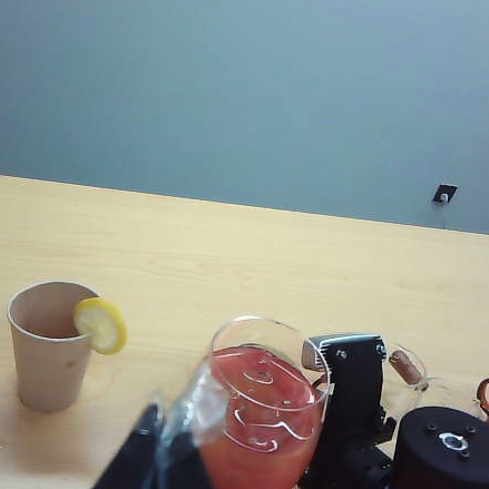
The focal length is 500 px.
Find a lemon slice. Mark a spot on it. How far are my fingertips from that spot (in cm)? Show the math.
Where the fingertips would meet: at (162, 425), depth: about 9.5 cm
Lemon slice: at (97, 316), depth: about 39.5 cm
Ahead = object depth - fingertip depth = 39.5 - 9.5 = 30.0 cm
Right of the fingertips: about -8.0 cm
Down from the fingertips: about 3.5 cm
Distance = sqrt(ahead^2 + right^2 + down^2) = sqrt(30.0^2 + (-8.0)^2 + 3.5^2) = 31.2 cm
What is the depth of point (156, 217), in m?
0.76
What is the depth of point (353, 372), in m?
0.37
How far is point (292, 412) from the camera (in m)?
0.25
